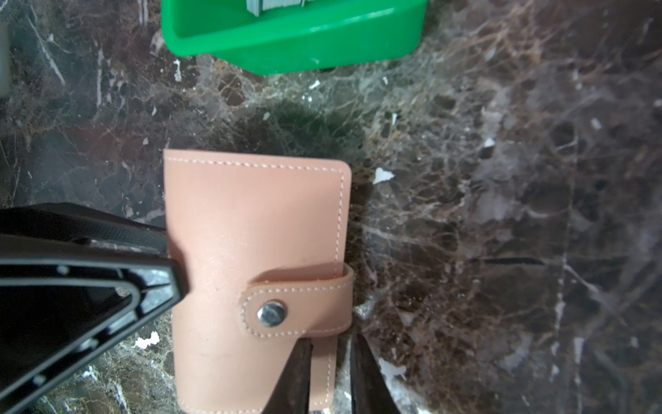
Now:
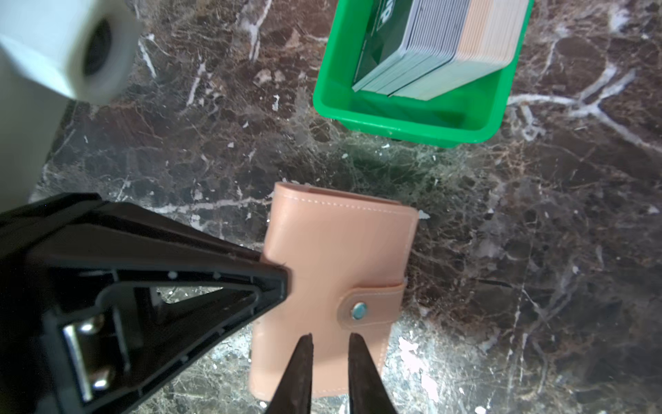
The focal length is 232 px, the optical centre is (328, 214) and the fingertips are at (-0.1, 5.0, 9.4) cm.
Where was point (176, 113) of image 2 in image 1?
[90, 120]
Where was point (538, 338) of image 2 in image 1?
[605, 344]
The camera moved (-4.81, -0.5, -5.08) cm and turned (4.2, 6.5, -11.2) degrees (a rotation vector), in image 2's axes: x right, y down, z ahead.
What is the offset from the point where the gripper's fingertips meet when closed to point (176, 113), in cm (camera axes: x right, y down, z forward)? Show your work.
Same point in image 1: (90, 120)
Lens distortion: small
Without the rotation = (90, 120) rotated by (-4.2, -6.5, 11.2) degrees = (64, 78)
Parallax in x = 64 - 176 = -112 px
Pixels from centre = 64 - 328 = -264 px
Depth = (focal length * move right - pixels from centre * move ahead) / parallax = (232 * (-4.81) - (-264) * (-5.08)) / (-112) = (-1115.92 - 1341.12) / (-112) = -2457.04 / (-112) = 21.9 cm
Right of the camera: about -14.3 cm
Down from the camera: about -9.0 cm
From the fingertips = (right, down, depth) - fingertips = (-14.3, -9.0, 21.9) - (-0.1, 5.0, 9.4) = (-14.2, -14.0, 12.5) cm
Between the fingers? no
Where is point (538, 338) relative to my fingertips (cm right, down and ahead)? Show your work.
Same point in image 1: (605, 344)
Lens distortion: small
Without the rotation = (605, 344) rotated by (-4.2, -6.5, 11.2) degrees = (531, 397)
Parallax in y = 397 - 338 = 59 px
Pixels from centre = 397 - 214 = 183 px
Depth = (focal length * move down - pixels from centre * move ahead) / parallax = (232 * (-0.5) - 183 * (-5.08)) / 59 = (-116 - (-929.64)) / 59 = 813.64 / 59 = 13.8 cm
Right of the camera: about 12.6 cm
Down from the camera: about 6.9 cm
From the fingertips = (right, down, depth) - fingertips = (12.6, 6.9, 13.8) - (-0.1, 5.0, 9.4) = (12.7, 1.9, 4.4) cm
Between the fingers? no
